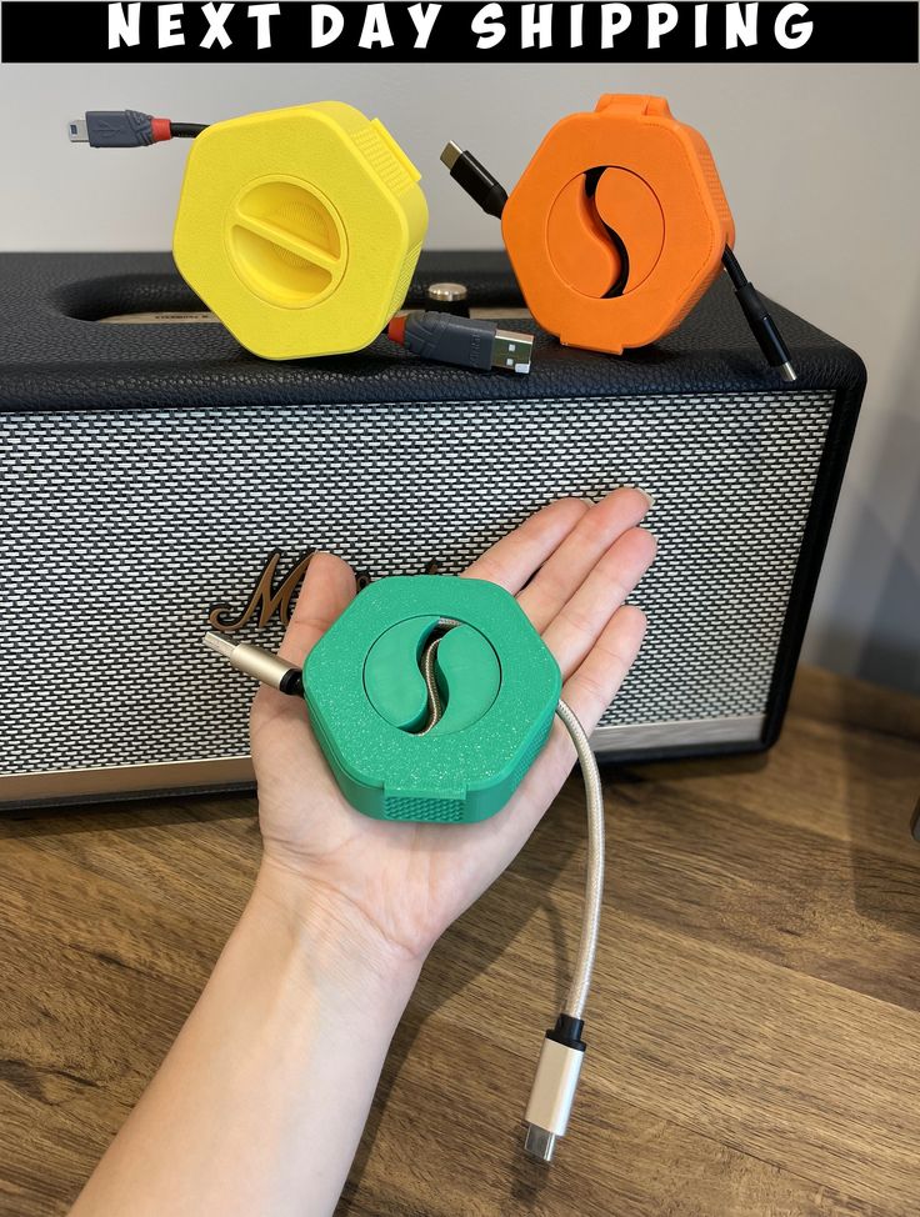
- Compute the depth of the usb plug located at (463, 341) in camera coordinates. In metres, please. Roughly is fine.
- That's 0.44 meters.
- Camera-to-point (76, 620) range? In metres, please. Roughly is fine.
- Looks like 0.47 meters.
- i need the depth for the yellow hexagonal cable organizer located at (300, 229)
In metres, please. Roughly is fine.
- 0.44 meters or so.
- How far is point (551, 181) from me, looking through this camera? In metres, please. Roughly is fine.
- I'd estimate 0.46 meters.
- Give an estimate of the distance between the usb plug located at (463, 341) and the yellow hexagonal cable organizer located at (300, 229). In metres, please. Roughly is fine.
- Approximately 0.07 meters.
- Please verify whether the lens is less than 0.7 meters from point (41, 521).
- Yes.
- Tell me how far it is between point (551, 181) and point (155, 89). In metres, please. Roughly is fine.
- Looks like 0.20 meters.
